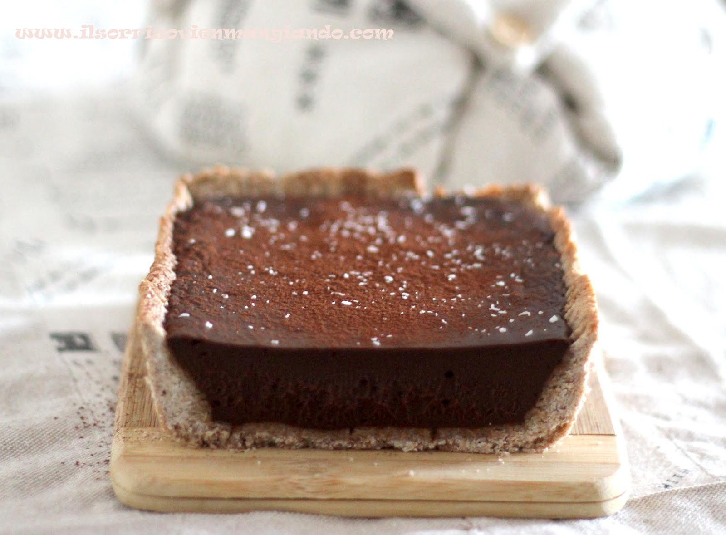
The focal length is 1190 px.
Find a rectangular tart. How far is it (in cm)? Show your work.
Pixel: (363, 316)
Edges: (141, 301), (595, 330)
Span in pixels = √((595 − 141)² + (330 − 301)²) = 455 px
True span ≈ 12.1 cm
Depth = focal length × true span / span in pixels = 1190 × 12.1 / 455 = 31.6 cm
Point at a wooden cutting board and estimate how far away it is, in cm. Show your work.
Pixel: (365, 470)
Edges: (114, 463), (626, 481)
Span in pixels = √((626 − 114)² + (481 − 463)²) = 512 px
True span ≈ 13.1 cm
Depth = focal length × true span / span in pixels = 1190 × 13.1 / 512 = 30.4 cm
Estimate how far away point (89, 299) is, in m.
0.391
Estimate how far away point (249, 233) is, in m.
0.353
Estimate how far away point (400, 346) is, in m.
0.302
